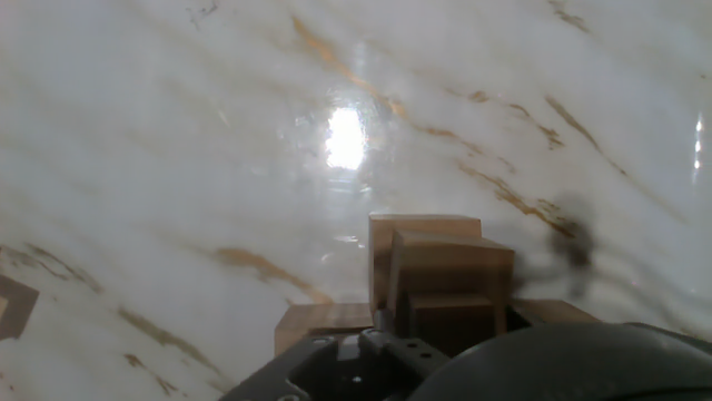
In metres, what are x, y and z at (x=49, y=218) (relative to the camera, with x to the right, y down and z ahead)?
(-0.203, 0.011, 0.327)

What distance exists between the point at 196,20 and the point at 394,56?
130 millimetres

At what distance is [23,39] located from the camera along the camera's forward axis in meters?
0.325

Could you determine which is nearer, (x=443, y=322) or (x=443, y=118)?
(x=443, y=322)

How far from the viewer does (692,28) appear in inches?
12.90

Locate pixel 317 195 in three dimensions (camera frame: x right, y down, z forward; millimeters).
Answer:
(-30, -5, 329)

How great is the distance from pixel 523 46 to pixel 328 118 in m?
0.134

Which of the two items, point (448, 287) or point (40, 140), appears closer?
point (448, 287)

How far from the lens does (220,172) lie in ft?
1.076

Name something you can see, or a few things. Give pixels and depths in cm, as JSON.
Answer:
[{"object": "table", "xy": [167, 133], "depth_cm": 32.7}]

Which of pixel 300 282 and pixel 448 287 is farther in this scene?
pixel 300 282

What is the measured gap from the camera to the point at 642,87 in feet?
1.078

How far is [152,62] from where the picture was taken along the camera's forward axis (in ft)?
1.069

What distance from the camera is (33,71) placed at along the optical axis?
325mm

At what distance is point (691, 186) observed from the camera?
1.084 feet

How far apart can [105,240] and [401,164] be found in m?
0.199

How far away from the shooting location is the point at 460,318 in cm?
17.9

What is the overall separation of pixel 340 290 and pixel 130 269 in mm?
137
